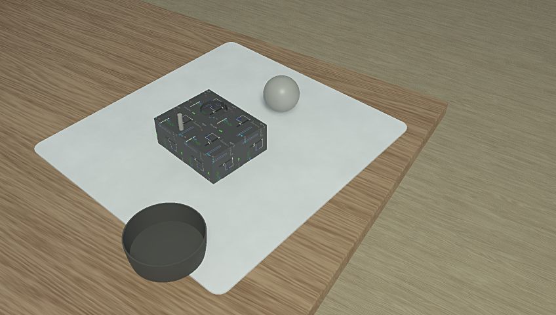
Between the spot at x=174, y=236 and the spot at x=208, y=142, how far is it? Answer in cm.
About 14 centimeters.
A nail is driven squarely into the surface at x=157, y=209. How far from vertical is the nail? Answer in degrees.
About 86°.
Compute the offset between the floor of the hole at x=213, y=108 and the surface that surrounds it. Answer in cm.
About 1 centimeter.
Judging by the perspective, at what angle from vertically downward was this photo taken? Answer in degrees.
About 48°.
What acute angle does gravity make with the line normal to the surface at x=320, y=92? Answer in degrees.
About 0°.
